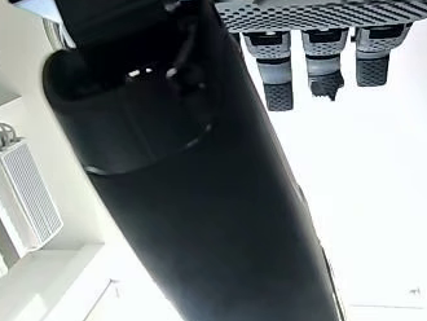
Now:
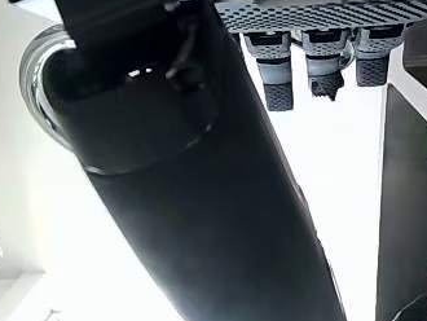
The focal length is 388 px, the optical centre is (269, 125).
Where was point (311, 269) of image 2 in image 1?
on the gripper
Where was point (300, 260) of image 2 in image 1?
on the gripper
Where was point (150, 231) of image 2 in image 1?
on the gripper
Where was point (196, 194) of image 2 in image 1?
on the gripper
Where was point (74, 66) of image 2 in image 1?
on the gripper
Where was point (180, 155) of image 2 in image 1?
on the gripper
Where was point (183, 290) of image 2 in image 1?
on the gripper
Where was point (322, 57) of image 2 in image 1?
on the gripper
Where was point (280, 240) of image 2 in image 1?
on the gripper
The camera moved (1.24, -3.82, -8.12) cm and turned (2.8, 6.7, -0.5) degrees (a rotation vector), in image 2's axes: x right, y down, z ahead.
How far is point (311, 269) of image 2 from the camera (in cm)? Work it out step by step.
Same point in image 1: it moves with the camera, so can't triangulate
Depth by eye ~ 7.2 cm
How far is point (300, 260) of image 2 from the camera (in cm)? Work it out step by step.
Same point in image 1: it moves with the camera, so can't triangulate
Depth by eye ~ 7.0 cm
